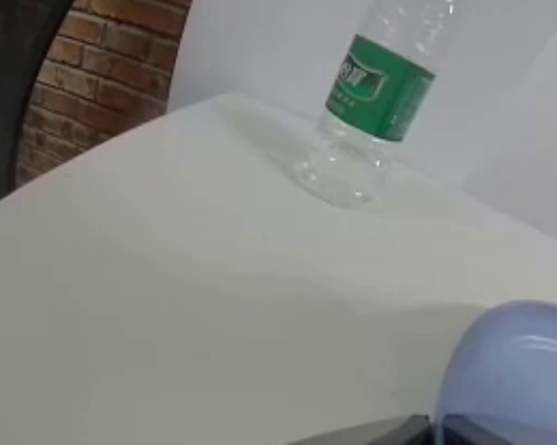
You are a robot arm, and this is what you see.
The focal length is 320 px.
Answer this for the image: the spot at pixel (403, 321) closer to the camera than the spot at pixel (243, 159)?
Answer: Yes.
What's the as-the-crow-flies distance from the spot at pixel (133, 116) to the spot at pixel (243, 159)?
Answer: 57 cm.
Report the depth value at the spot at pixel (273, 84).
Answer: 39 cm.
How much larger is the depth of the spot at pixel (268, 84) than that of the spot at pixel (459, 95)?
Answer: 7 cm.
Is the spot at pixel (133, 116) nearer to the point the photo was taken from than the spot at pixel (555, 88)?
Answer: No.
